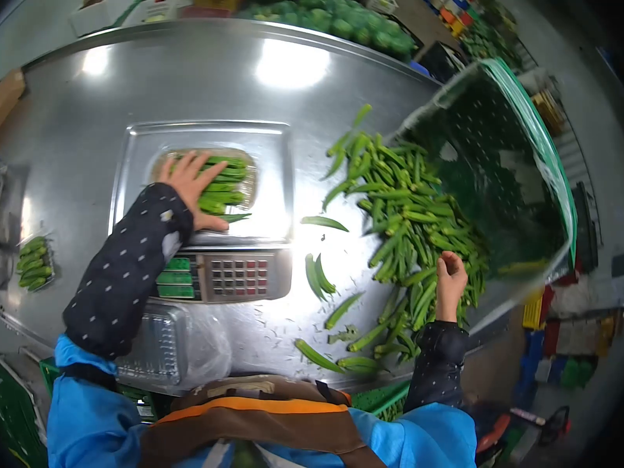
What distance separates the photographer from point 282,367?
1.549 feet

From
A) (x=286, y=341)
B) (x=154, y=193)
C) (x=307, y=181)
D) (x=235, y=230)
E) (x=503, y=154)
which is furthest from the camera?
(x=503, y=154)

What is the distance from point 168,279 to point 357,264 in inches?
16.54

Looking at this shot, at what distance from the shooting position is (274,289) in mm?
455

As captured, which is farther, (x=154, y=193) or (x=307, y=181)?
(x=307, y=181)

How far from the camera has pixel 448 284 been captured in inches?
15.47

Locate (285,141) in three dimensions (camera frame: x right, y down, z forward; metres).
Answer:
(-0.048, -0.173, 0.426)

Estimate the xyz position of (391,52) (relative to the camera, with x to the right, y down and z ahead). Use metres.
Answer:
(0.638, -1.380, 1.378)

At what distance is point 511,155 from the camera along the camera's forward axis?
2.027ft

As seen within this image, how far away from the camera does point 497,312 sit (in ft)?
1.66

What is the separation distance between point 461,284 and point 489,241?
0.54m

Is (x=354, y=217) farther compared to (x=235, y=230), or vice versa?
(x=354, y=217)

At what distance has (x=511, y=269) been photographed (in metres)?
0.66

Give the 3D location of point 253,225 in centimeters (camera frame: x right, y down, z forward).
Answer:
(-9.8, -1.4, 39.2)

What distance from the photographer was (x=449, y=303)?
37.6 centimetres

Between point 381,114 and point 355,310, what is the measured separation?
1.946 feet

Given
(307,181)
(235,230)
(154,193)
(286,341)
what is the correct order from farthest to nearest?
(307,181) > (286,341) > (235,230) > (154,193)

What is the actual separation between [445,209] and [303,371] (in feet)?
1.98

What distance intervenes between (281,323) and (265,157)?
1.112 feet

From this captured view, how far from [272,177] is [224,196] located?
95 mm

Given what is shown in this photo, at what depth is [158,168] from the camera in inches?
13.13

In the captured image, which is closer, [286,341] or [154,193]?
[154,193]

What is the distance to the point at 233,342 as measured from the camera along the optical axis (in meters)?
0.46
